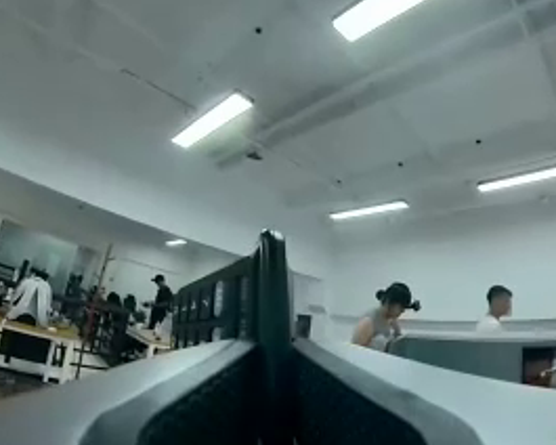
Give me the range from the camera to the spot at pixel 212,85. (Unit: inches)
131.6 inches.
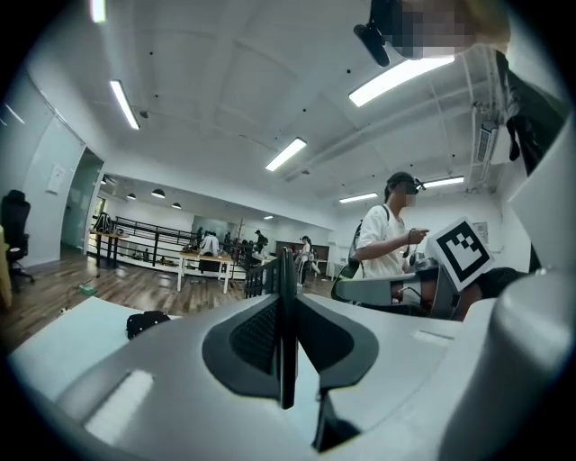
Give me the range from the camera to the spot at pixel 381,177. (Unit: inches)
128.0 inches.
